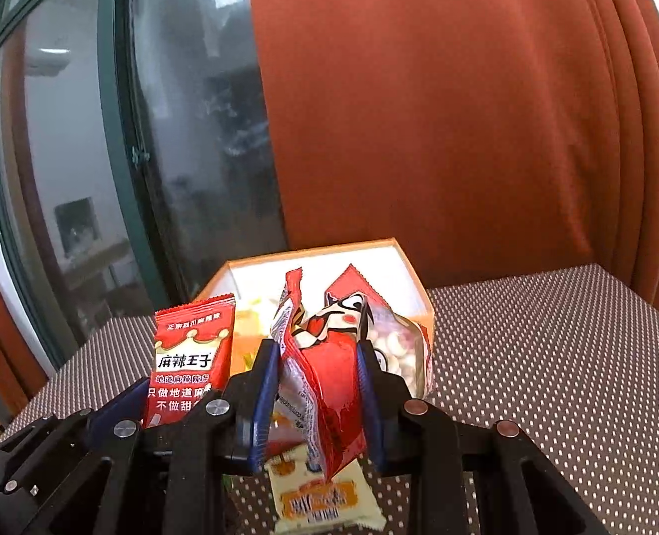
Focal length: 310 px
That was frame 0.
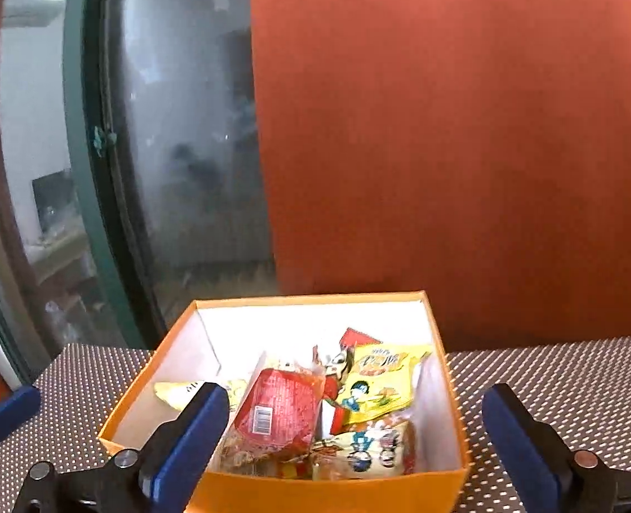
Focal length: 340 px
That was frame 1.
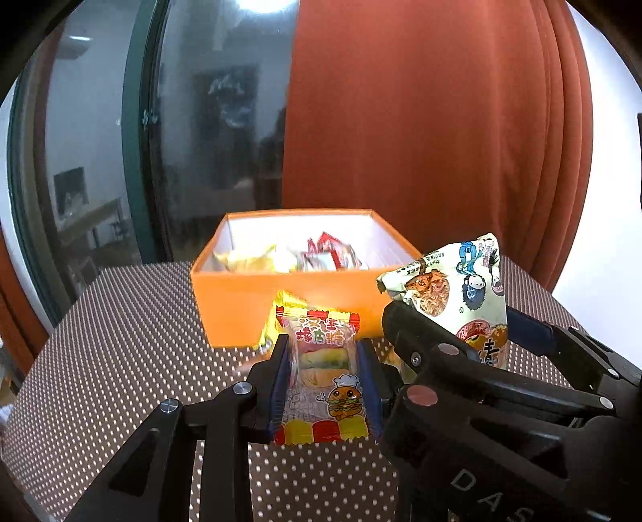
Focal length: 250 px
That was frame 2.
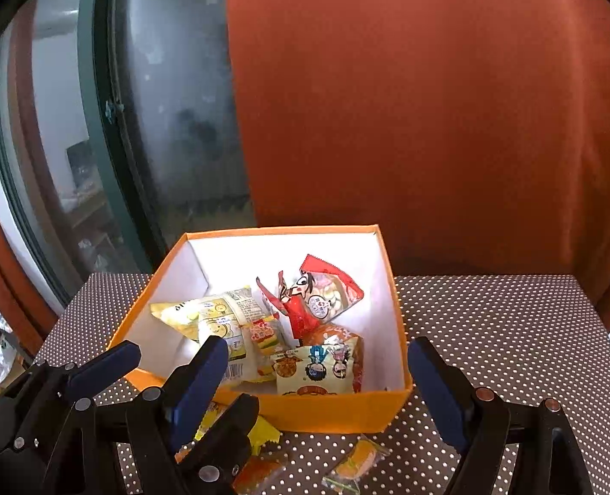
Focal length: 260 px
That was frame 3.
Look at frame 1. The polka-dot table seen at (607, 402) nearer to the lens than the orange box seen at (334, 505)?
no

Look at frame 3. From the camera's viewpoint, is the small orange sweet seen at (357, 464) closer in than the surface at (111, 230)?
yes

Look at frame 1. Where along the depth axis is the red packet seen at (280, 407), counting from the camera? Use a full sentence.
The distance from the camera to the red packet seen at (280, 407) is 0.227 m.

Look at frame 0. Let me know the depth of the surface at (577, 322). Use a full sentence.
Measured from the camera, the surface at (577, 322) is 0.336 m away.

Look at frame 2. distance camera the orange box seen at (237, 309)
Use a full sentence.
The orange box seen at (237, 309) is at a depth of 0.242 m.

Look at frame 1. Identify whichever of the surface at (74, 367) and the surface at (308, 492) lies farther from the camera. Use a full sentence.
For the surface at (74, 367) versus the surface at (308, 492), the deeper object is the surface at (74, 367).

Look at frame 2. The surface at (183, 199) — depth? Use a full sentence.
The surface at (183, 199) is at a depth of 0.525 m.

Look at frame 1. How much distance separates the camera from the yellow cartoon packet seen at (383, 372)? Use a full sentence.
The yellow cartoon packet seen at (383, 372) appears at a camera distance of 0.272 m.

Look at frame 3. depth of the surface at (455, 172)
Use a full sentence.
The surface at (455, 172) lies at roughly 0.296 m from the camera.

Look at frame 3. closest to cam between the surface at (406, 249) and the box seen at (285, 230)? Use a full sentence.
Between the surface at (406, 249) and the box seen at (285, 230), the one more in the foreground is the box seen at (285, 230).

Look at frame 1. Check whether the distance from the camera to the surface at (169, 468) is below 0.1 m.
yes

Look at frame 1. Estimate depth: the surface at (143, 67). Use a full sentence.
The surface at (143, 67) is at a depth of 0.454 m.

